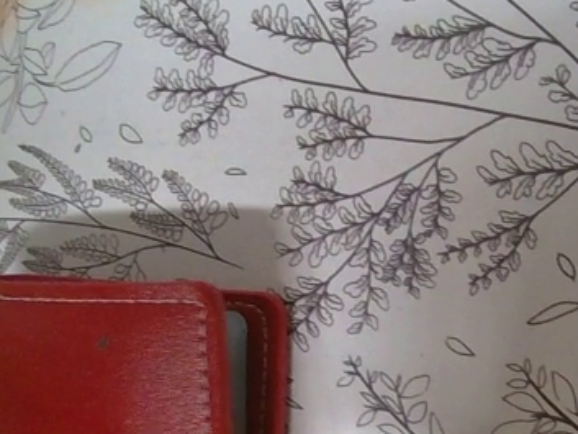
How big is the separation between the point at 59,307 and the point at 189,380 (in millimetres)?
31

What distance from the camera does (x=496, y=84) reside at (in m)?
0.112

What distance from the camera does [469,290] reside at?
0.113m

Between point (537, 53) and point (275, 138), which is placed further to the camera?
point (275, 138)

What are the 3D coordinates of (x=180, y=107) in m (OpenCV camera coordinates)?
(-0.023, -0.023, 0.144)

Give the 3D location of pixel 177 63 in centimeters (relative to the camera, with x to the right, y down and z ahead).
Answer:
(-2.4, -3.3, 14.5)

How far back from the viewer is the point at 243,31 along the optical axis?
0.137 meters

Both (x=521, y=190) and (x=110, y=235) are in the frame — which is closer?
(x=521, y=190)

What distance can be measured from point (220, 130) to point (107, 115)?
31mm

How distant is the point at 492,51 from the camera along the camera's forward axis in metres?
0.113

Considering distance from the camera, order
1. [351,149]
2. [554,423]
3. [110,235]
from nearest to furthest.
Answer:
[554,423] < [351,149] < [110,235]

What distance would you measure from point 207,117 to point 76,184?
3.9cm

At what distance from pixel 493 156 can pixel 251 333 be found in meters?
0.057

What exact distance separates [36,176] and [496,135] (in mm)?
111

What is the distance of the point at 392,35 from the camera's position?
0.122 meters

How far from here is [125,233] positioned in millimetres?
151

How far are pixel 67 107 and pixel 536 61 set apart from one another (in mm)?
107

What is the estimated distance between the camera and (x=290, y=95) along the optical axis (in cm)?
13.2

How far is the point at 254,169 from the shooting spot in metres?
0.135

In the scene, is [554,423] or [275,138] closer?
[554,423]

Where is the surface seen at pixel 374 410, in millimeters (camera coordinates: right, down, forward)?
(16, 37, 120)

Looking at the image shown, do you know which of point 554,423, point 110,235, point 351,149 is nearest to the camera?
point 554,423

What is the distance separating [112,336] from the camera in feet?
0.391
